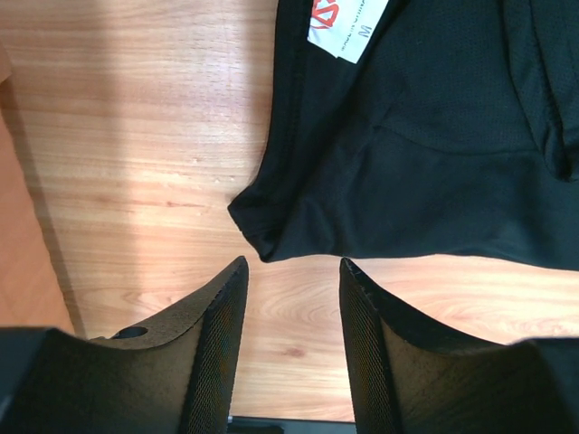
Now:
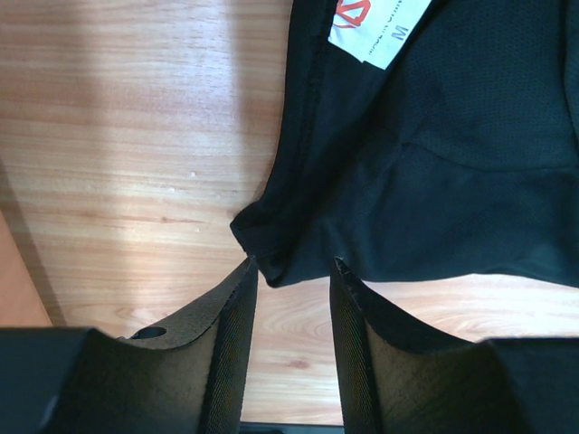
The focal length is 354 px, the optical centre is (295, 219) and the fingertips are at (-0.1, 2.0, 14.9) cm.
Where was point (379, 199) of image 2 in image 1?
[356, 177]
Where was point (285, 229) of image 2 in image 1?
[277, 210]
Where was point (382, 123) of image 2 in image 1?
[355, 110]
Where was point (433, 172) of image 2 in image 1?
[404, 154]
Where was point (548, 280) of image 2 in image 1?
[522, 261]
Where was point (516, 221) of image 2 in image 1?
[483, 201]
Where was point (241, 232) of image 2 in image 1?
[237, 213]
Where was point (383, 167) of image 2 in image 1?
[357, 148]
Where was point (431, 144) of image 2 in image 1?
[400, 127]
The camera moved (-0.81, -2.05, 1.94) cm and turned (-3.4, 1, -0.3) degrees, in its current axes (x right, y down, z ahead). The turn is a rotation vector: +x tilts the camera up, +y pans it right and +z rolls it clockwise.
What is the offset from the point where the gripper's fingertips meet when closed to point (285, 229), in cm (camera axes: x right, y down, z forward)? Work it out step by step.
Match in image 1: (277, 210)
Lens distortion: small
Corrected for the turn = (277, 210) rotated by (3.4, -1, 0.3) degrees = (271, 189)
Shift in y = 189 − 229 = -40 px
Pixels from centre = 189 − 219 = -30 px
Depth = (focal length × move down − pixels from centre × move ahead) / shift = (354 × (-2.05) − (-30) × 1.94) / (-40) = (-725.7 − (-58.2)) / (-40) = -667.5 / (-40) = 16.7 cm
Right of the camera = (x − centre x) × depth / focal length = (285 − 295) × 16.7 / 354 = -0.5 cm
Down from the camera = (y − centre y) × depth / focal length = (229 − 219) × 16.7 / 354 = 0.5 cm
From the fingertips = (right, down, depth) − fingertips = (-0.5, 0.5, 16.7) − (-0.1, 2.0, 14.9) = (-0.4, -1.5, 1.8) cm
Is that point where the fingertips would close? no
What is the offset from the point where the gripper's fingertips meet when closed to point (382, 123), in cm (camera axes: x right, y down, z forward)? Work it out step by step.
Match in image 1: (355, 110)
Lens distortion: small
Corrected for the turn = (355, 110) rotated by (3.4, -1, 0.3) degrees = (350, 87)
Shift in y = 87 − 123 = -36 px
Pixels from centre = 87 − 219 = -132 px
Depth = (focal length × move down − pixels from centre × move ahead) / shift = (354 × (-2.05) − (-132) × 1.94) / (-36) = (-725.7 − (-256.08)) / (-36) = -469.62 / (-36) = 13.0 cm
Right of the camera = (x − centre x) × depth / focal length = (382 − 295) × 13.0 / 354 = 3.2 cm
Down from the camera = (y − centre y) × depth / focal length = (123 − 219) × 13.0 / 354 = -3.5 cm
From the fingertips = (right, down, depth) − fingertips = (3.2, -3.5, 13.0) − (-0.1, 2.0, 14.9) = (3.3, -5.5, -1.9) cm
Is that point where the fingertips would close? no
